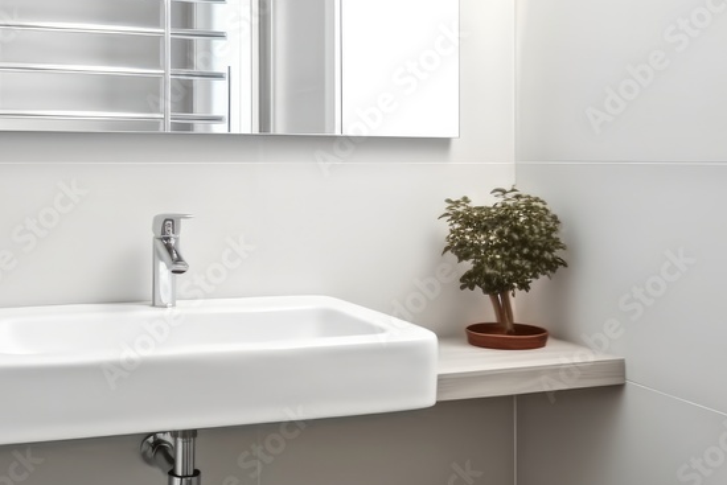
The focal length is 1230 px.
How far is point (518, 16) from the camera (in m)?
2.02
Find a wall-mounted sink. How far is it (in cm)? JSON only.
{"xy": [177, 368], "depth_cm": 144.7}
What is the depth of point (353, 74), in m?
1.93
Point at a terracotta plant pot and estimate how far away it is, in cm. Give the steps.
Position in the image: (506, 338)
Opposite edges: (465, 335), (546, 338)
Span in pixels = √((546 − 465)² + (338 − 335)²) = 81 px
Physical span ≈ 12.2 cm
Depth = focal length × physical span ÷ span in pixels = 1230 × 12.2 ÷ 81 = 185.3 cm
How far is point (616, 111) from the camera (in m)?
1.78
